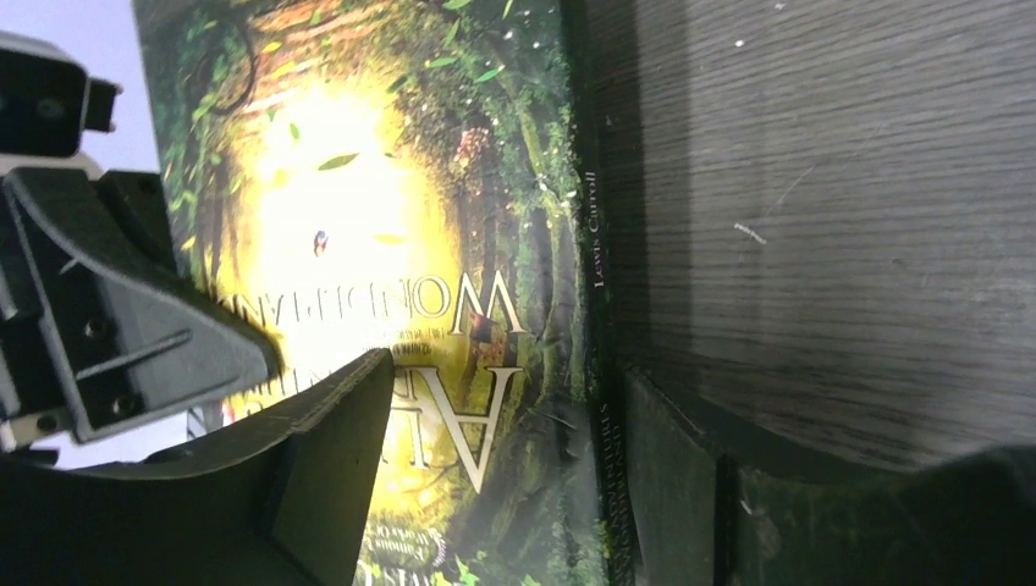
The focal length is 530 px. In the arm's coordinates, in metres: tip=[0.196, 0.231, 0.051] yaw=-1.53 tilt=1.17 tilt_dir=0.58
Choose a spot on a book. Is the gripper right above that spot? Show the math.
Book: at (375, 137)
Going straight down, the gripper lands at: (501, 363)
Offset right in the picture ≈ -0.017 m
Offset up in the picture ≈ 0.063 m
Picture right, in the arm's axes = (cos(yaw), sin(yaw)) = (cos(-1.53), sin(-1.53)) = (0.041, -0.999)
Picture up, in the arm's axes = (-sin(yaw), cos(yaw)) = (0.999, 0.041)
Move = offset right * picture right + offset up * picture up = -0.017 * (0.041, -0.999) + 0.063 * (0.999, 0.041) = (0.062, 0.020) m
Goal = tip + move = (0.196, 0.231) + (0.062, 0.020) = (0.258, 0.251) m
Length of the move = sqrt(0.062^2 + 0.020^2) = 0.065 m
Lined up (within 0.02 m)? 0.065 >= 0.02, so no
